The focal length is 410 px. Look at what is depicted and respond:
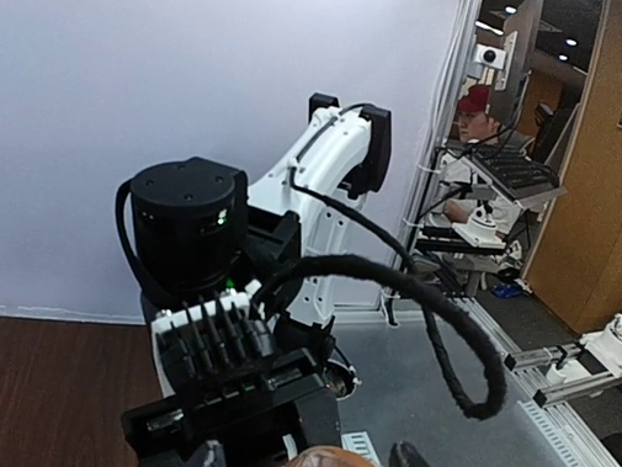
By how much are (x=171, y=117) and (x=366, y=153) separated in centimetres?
35.3

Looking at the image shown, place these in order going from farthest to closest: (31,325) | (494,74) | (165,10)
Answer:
1. (494,74)
2. (31,325)
3. (165,10)

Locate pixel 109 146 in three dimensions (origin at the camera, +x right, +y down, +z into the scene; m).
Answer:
(-0.330, -0.146, 0.617)

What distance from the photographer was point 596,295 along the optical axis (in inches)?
87.06

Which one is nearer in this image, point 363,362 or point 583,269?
point 363,362

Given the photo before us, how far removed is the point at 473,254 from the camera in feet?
4.383

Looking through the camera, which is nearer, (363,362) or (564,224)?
(363,362)

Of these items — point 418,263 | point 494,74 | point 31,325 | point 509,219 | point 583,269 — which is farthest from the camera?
point 583,269

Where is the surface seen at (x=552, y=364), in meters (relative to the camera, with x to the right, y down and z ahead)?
(0.541, 0.286, 0.789)

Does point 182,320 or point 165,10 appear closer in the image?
point 182,320

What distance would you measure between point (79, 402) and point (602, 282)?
2.736 metres

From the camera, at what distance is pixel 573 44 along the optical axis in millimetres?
3238

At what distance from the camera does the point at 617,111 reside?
209.1 cm

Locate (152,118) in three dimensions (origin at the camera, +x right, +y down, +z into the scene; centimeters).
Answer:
(-25.5, -18.6, 61.9)

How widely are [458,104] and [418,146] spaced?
0.122 meters

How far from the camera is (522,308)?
8.247 ft

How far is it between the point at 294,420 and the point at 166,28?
1.970 ft

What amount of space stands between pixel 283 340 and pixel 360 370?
215mm

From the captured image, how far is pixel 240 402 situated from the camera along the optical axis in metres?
0.167

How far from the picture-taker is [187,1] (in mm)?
555

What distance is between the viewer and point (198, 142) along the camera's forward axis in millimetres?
655

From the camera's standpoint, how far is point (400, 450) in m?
0.085

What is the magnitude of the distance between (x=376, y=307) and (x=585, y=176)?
231.2cm
